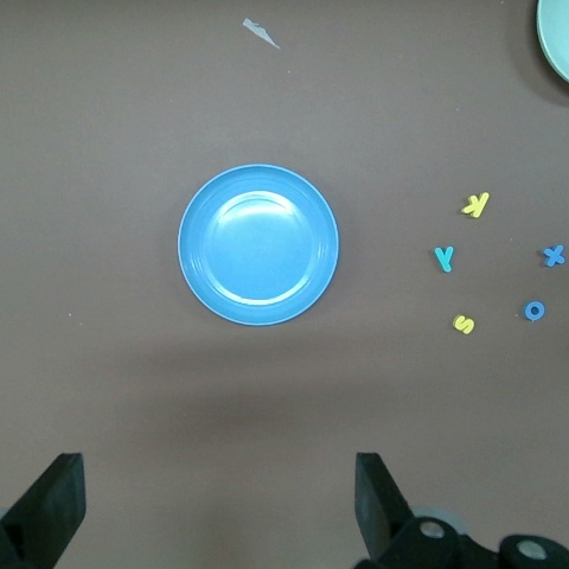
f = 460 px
* **estimated depth of the blue plate (m):** 0.581
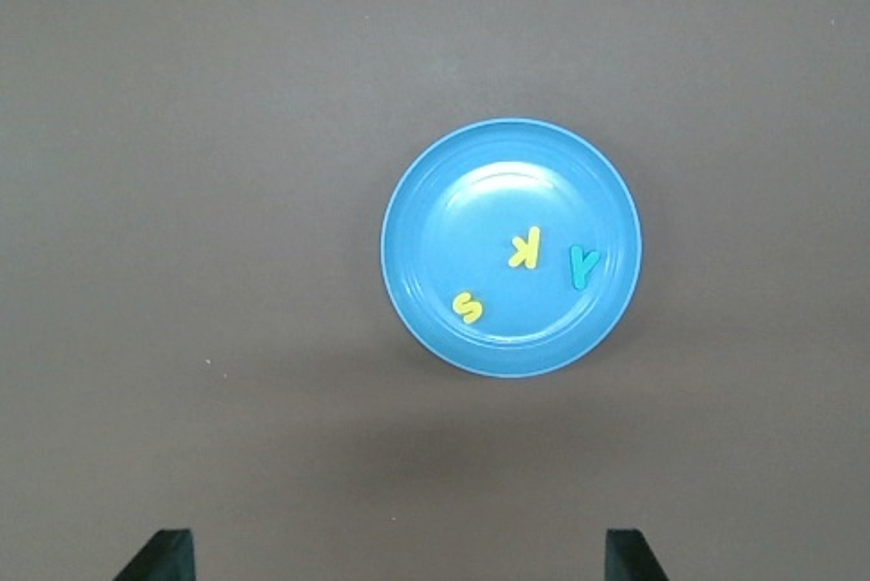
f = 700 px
* **estimated depth of the blue plate (m):** 0.542
